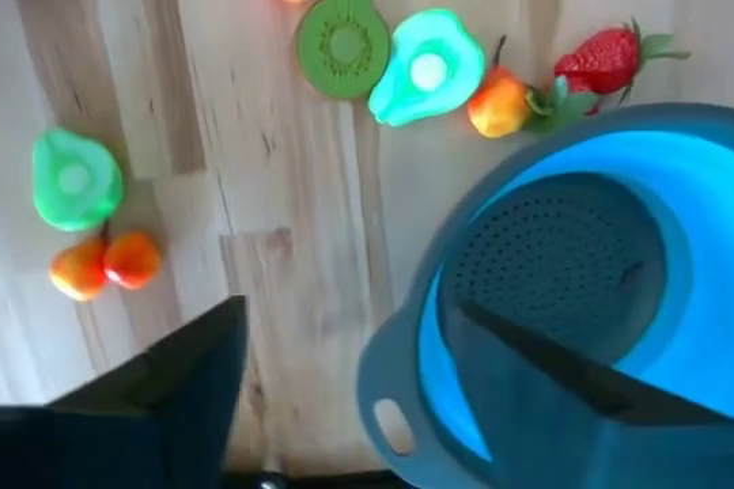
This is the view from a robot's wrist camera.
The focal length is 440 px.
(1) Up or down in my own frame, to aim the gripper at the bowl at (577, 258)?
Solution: down
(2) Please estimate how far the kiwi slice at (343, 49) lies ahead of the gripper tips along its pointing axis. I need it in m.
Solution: approximately 0.135 metres
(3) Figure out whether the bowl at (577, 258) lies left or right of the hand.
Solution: right
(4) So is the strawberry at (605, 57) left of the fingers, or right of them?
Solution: right
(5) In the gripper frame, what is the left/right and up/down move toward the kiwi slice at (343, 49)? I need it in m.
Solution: right: 0.007 metres, up: 0.073 metres
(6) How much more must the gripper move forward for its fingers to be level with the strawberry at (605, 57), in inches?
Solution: approximately 5.6 inches
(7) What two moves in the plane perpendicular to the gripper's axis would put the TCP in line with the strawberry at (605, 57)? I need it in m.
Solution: right: 0.140 metres, up: 0.071 metres
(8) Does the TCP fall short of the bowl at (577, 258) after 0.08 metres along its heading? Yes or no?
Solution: yes
